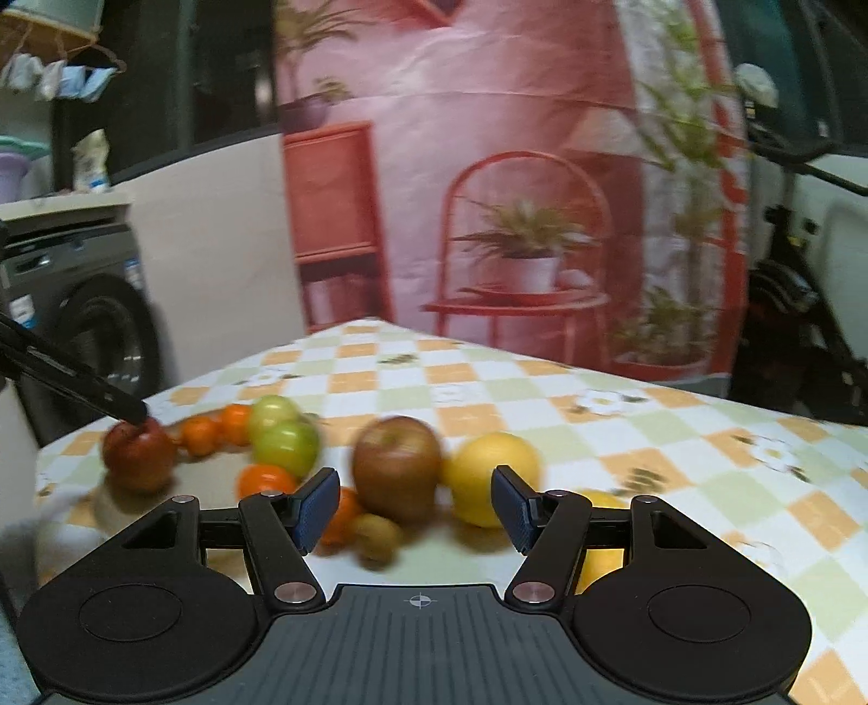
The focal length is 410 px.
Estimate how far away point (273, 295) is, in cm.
118.2
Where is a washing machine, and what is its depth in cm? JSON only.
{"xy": [95, 302], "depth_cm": 86.2}
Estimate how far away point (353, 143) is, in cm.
75.9
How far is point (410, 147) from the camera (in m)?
0.769
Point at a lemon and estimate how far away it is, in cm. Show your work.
Location: (468, 470)
Edges: (455, 514), (523, 440)
Apparent size = sqrt((523 - 455)**2 + (514 - 440)**2) = 100 px
Real size ~ 5.8 cm
Depth = focal length * real size / apparent size = 410 * 5.8 / 100 = 23.8 cm
